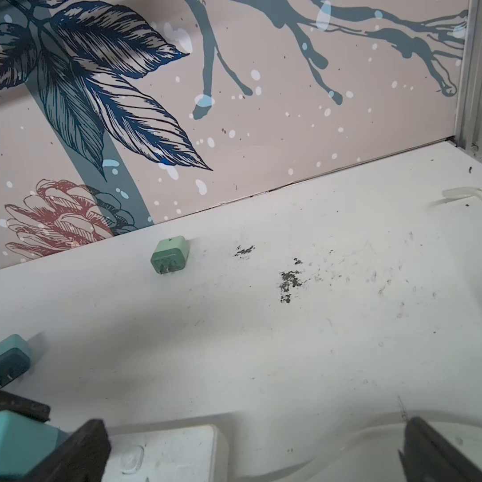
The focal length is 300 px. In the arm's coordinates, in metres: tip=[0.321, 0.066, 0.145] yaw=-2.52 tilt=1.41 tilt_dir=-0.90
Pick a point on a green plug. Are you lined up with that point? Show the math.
Green plug: pixel (169, 258)
Where the gripper would land if it went straight down: below the image
Gap right in the image ≈ -0.144 m
Gap up in the image ≈ 0.279 m
Image right, in the arm's axes = (cos(yaw), sin(yaw)) = (cos(-2.52), sin(-2.52)) = (-0.813, -0.582)
Image up, in the arm's axes = (-sin(yaw), cos(yaw)) = (0.582, -0.813)
Move = gap right × image right + gap up × image up = -0.144 × (-0.813, -0.582) + 0.279 × (0.582, -0.813) = (0.279, -0.143) m
Target = tip + move = (0.321, 0.066) + (0.279, -0.143) = (0.600, -0.077) m
Length of the move = √(0.279² + (-0.143)²) = 0.314 m
Lined up (within 0.02 m)? 0.314 ≥ 0.02, so no
